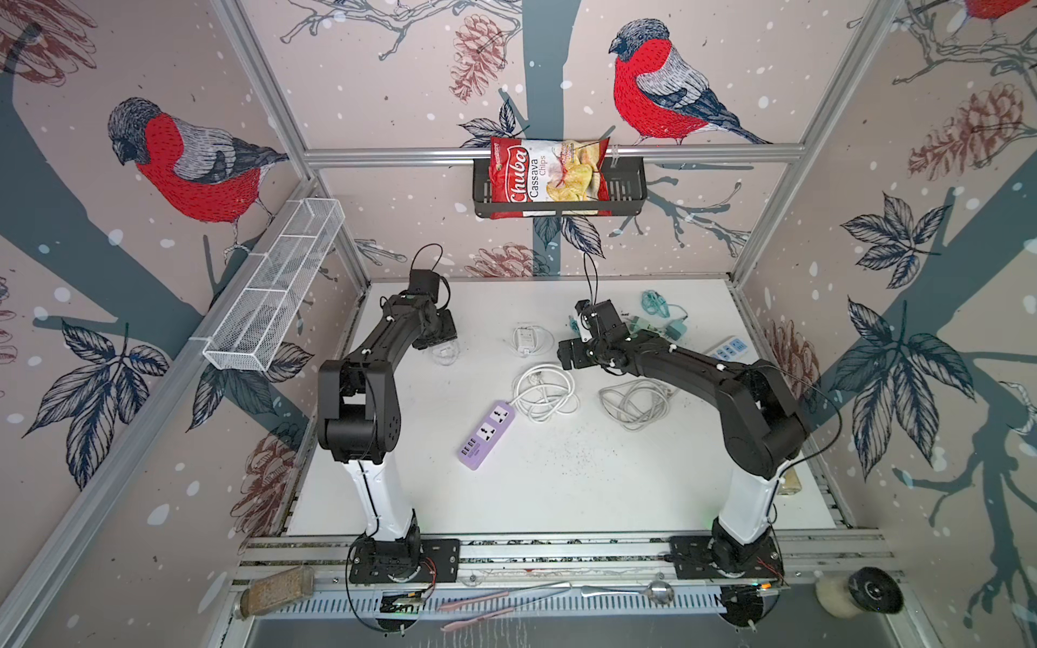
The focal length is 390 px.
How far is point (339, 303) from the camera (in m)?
1.20
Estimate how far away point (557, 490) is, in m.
0.83
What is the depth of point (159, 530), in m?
0.60
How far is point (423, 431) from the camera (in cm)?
89.8
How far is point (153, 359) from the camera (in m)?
0.59
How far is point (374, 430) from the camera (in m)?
0.51
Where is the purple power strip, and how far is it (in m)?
(486, 437), 0.880 m
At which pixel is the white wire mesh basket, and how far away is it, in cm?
(255, 325), 73.0 cm
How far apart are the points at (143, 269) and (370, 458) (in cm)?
45.0
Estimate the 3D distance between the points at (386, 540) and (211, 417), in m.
0.39
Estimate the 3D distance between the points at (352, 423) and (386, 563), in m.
0.33
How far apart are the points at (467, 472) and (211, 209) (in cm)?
71.4
